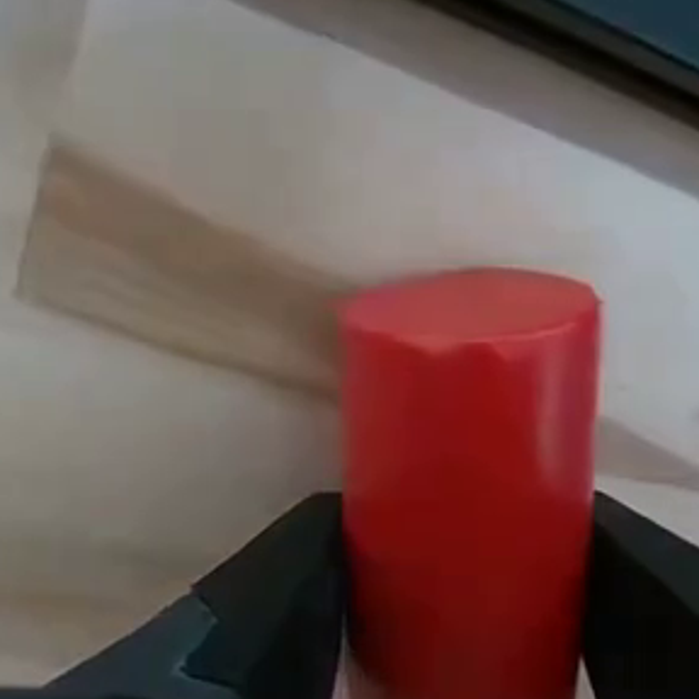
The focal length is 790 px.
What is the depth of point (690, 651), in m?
0.068
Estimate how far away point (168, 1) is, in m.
0.082
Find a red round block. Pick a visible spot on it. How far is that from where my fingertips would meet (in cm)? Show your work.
Where the fingertips would meet: pixel (446, 530), depth: about 10.9 cm
Red round block: pixel (464, 525), depth: about 8.2 cm
Ahead = object depth - fingertip depth = 8.2 - 10.9 = -2.7 cm
Right of the fingertips: about -0.1 cm
Down from the fingertips: about -0.5 cm
Total distance = sqrt(ahead^2 + right^2 + down^2) = sqrt((-2.7)^2 + (-0.1)^2 + (-0.5)^2) = 2.7 cm
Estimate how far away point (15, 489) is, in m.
0.095
